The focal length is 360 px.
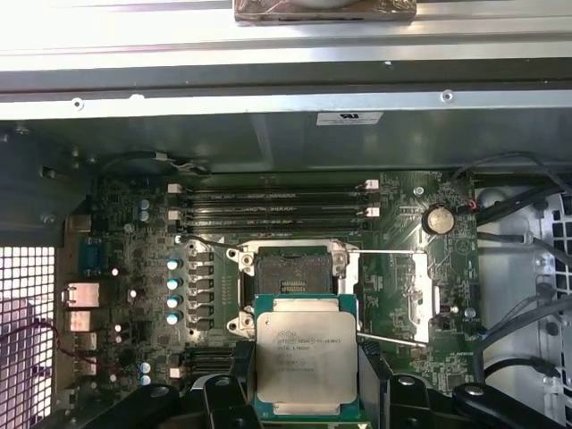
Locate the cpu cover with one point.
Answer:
(413, 300)

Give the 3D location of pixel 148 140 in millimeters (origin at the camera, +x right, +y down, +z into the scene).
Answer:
(-79, -46, 207)

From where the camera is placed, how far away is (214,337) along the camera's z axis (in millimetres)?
272

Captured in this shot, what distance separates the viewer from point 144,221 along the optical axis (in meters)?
0.28

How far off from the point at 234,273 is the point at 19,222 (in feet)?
0.46

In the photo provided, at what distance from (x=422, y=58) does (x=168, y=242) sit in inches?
8.63

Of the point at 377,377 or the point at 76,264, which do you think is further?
the point at 76,264

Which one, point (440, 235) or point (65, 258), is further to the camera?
point (440, 235)

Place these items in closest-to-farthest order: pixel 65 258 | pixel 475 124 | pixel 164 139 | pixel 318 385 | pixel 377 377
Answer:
pixel 377 377 → pixel 318 385 → pixel 475 124 → pixel 164 139 → pixel 65 258

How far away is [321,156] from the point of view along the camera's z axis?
0.24 m

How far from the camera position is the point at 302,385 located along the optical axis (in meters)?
0.15

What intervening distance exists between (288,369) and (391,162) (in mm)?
170

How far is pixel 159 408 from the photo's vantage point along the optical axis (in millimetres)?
97

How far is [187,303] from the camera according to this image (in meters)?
0.27

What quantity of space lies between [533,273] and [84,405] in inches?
14.21

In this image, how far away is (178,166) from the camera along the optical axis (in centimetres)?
26.2

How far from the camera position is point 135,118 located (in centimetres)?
13.7

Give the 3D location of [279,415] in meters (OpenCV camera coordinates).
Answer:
(-0.002, 0.085, 0.152)
